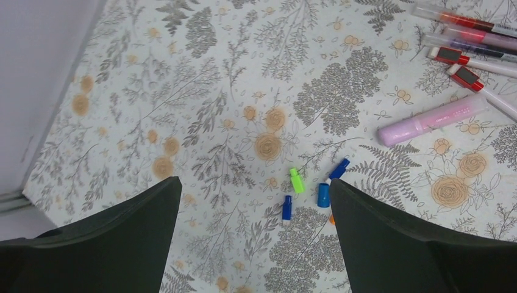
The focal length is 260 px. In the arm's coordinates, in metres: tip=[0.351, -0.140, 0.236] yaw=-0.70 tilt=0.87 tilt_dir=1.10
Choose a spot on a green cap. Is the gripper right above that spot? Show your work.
Green cap: at (297, 181)
Going straight down, the gripper lands at: (300, 157)
Gap right in the picture ≈ -0.003 m
Gap up in the picture ≈ -0.032 m
Picture right, in the arm's axes = (cos(yaw), sin(yaw)) = (cos(-0.70), sin(-0.70)) = (0.765, -0.644)
Picture up, in the arm's axes = (-sin(yaw), cos(yaw)) = (0.644, 0.765)
Move = gap right × picture right + gap up × picture up = -0.003 × (0.765, -0.644) + (-0.032) × (0.644, 0.765) = (-0.023, -0.023) m
Target = tip + move = (0.351, -0.140) + (-0.023, -0.023) = (0.328, -0.163) m
Distance to move = √((-0.023)² + (-0.023)²) = 0.033 m
Lined up (within 0.02 m)? 0.033 ≥ 0.02, so no
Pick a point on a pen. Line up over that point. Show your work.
Pen: at (445, 55)
Going straight down, the gripper lands at: (300, 157)
Gap right in the picture ≈ 0.170 m
Gap up in the picture ≈ 0.122 m
Picture right, in the arm's axes = (cos(yaw), sin(yaw)) = (cos(-0.70), sin(-0.70)) = (0.765, -0.644)
Picture up, in the arm's axes = (-sin(yaw), cos(yaw)) = (0.644, 0.765)
Move = gap right × picture right + gap up × picture up = 0.170 × (0.765, -0.644) + 0.122 × (0.644, 0.765) = (0.209, -0.016) m
Target = tip + move = (0.351, -0.140) + (0.209, -0.016) = (0.560, -0.156) m
Distance to move = √(0.209² + (-0.016)²) = 0.210 m
Lined up before the move (within 0.02 m)? 0.210 ≥ 0.02, so no
